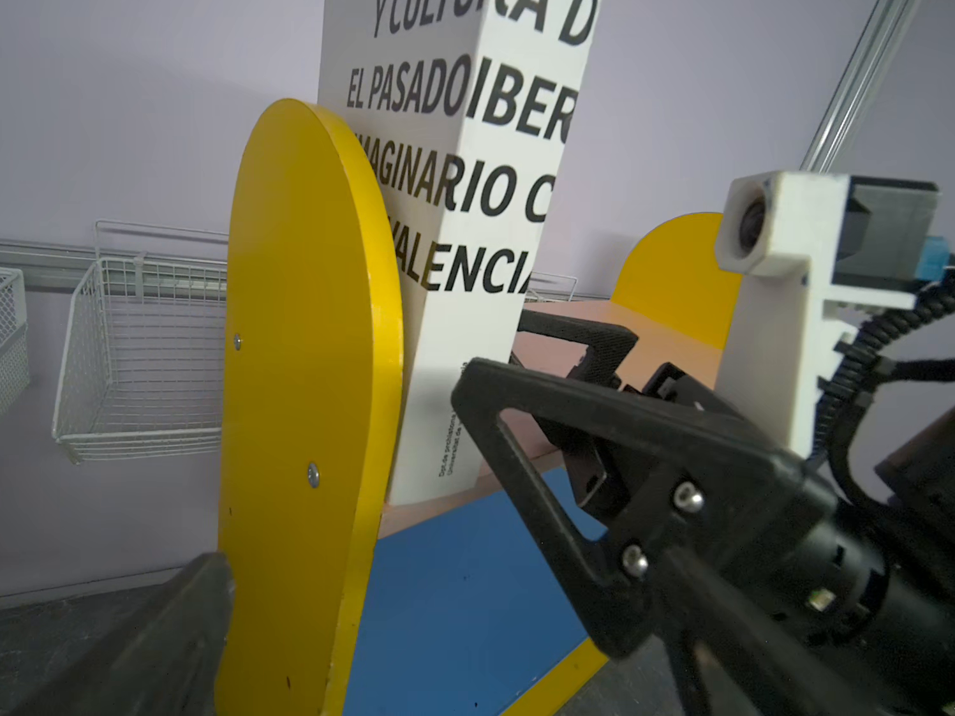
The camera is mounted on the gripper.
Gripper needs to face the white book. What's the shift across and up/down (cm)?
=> 0.8 right, 10.2 up
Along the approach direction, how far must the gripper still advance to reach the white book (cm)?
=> 8.6
